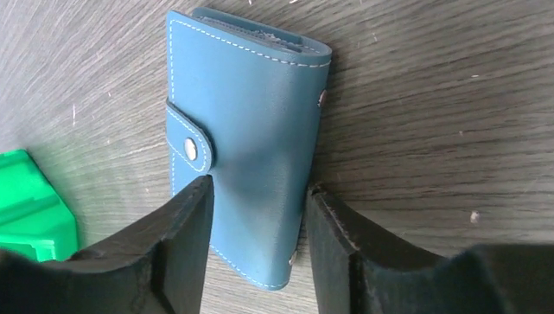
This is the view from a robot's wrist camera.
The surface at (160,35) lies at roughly 18.8 centimetres from the camera.
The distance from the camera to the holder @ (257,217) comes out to 14.6 centimetres.
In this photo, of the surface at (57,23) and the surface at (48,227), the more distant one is the surface at (48,227).
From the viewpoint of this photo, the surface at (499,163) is 10.2 centimetres away.
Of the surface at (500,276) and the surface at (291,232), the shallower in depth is the surface at (500,276).
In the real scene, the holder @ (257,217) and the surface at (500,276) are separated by 11.5 centimetres, point to point.
